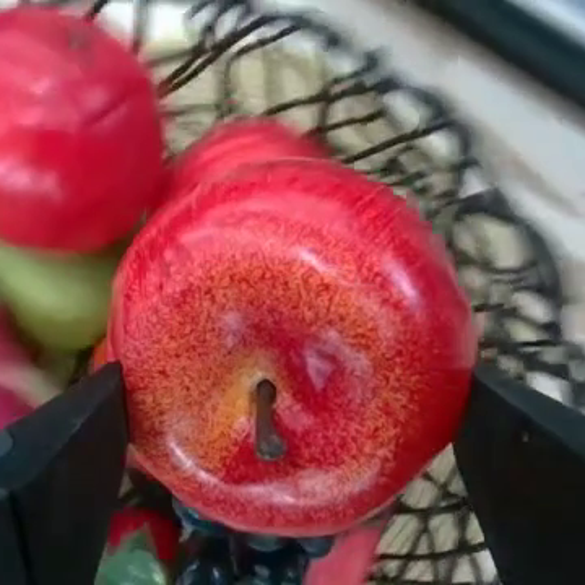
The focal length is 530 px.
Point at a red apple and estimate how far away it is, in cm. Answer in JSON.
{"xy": [291, 325], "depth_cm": 8.8}
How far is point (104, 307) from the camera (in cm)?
22.3
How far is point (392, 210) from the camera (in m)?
0.091
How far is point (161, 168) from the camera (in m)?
0.186
